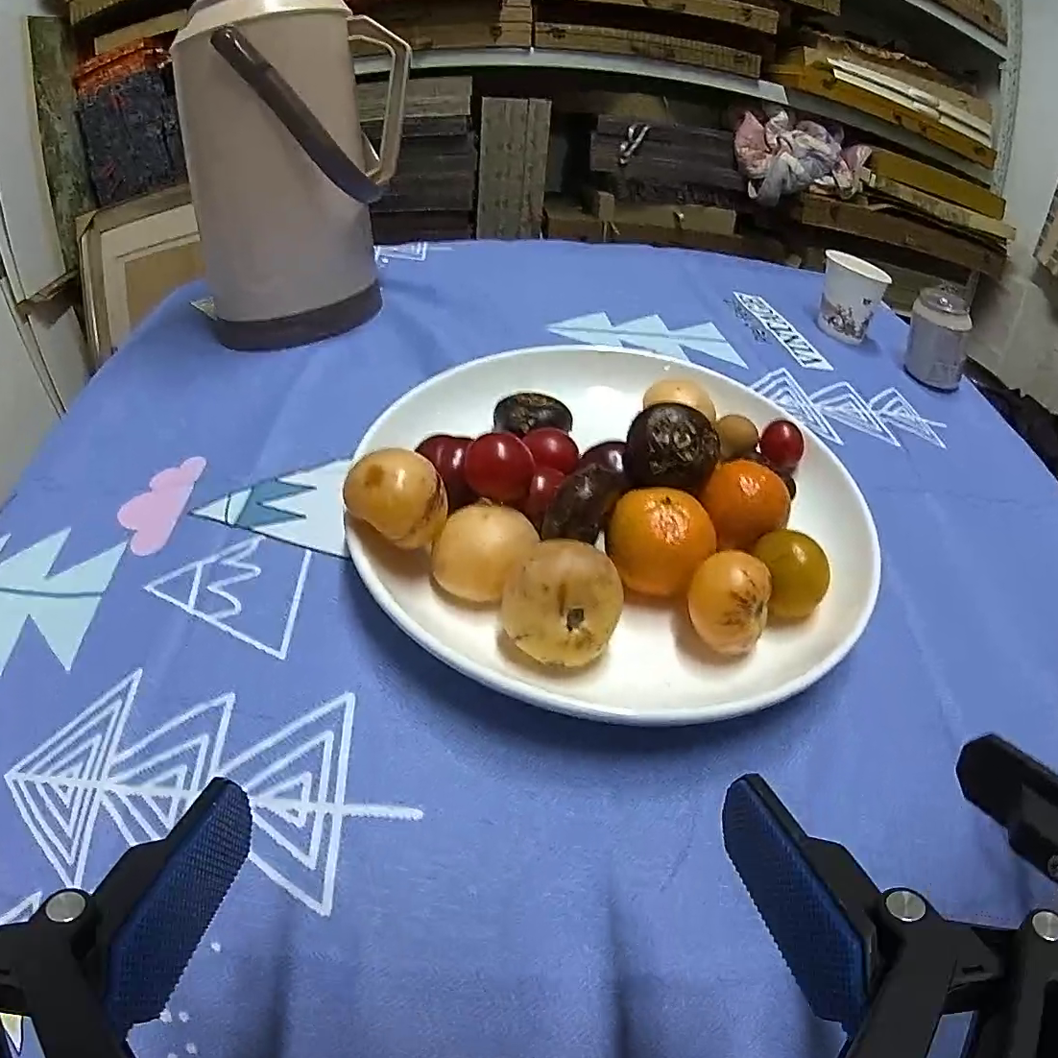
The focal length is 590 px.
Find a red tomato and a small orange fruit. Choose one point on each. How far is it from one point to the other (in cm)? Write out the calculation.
Red tomato: pixel (498, 466), depth ≈ 23.7 cm
Small orange fruit: pixel (659, 536), depth ≈ 22.7 cm
Gap in the image plane ≈ 7.0 cm
Depth gap = 23.7 - 22.7 = 1.0 cm
Straight-line distance = √(gap in the image plane² + depth gap²) = √(7.0² + 1.0²) = 7.1 cm
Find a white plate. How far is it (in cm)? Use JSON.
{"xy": [654, 674], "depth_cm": 22.8}
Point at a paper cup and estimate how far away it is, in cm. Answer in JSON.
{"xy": [856, 284], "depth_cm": 42.1}
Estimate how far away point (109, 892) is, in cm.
6.9
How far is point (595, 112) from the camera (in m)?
0.98
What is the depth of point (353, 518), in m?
0.24
